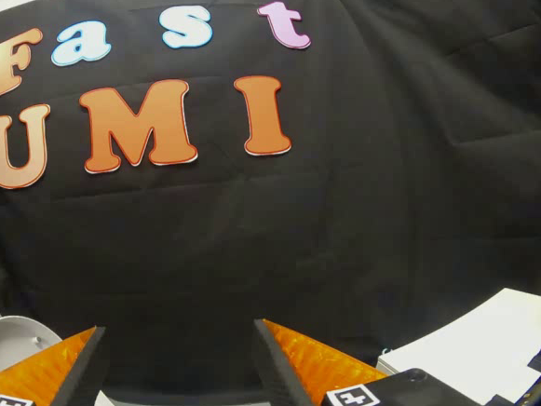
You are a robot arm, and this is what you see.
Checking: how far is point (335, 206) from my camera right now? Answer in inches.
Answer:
Around 42.6 inches.
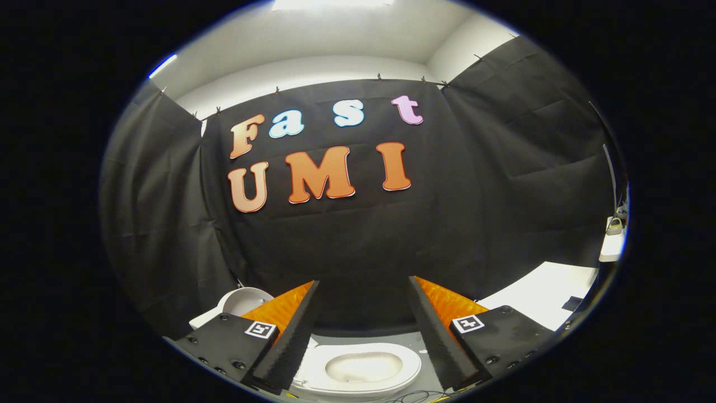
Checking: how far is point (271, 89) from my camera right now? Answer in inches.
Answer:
Around 46.3 inches.
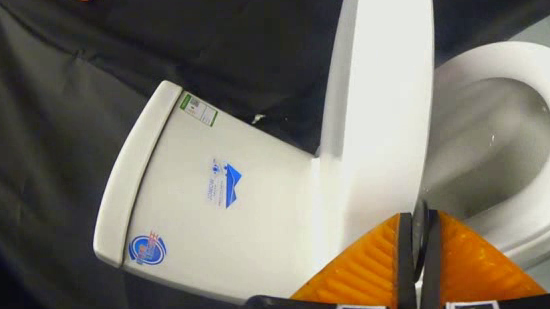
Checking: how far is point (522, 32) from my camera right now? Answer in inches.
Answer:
Around 28.6 inches.
